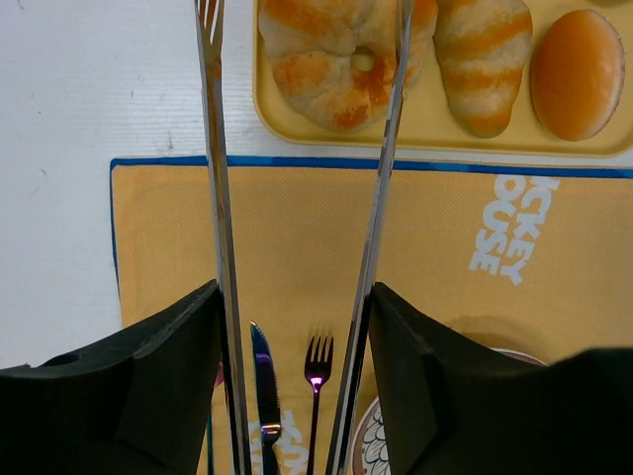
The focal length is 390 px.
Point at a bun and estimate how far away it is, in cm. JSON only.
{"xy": [313, 37], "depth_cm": 22.6}
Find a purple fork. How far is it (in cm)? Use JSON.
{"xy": [317, 373], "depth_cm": 34.1}
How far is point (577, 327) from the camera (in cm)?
34.9
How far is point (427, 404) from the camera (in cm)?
7.3
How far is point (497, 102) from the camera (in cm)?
26.5
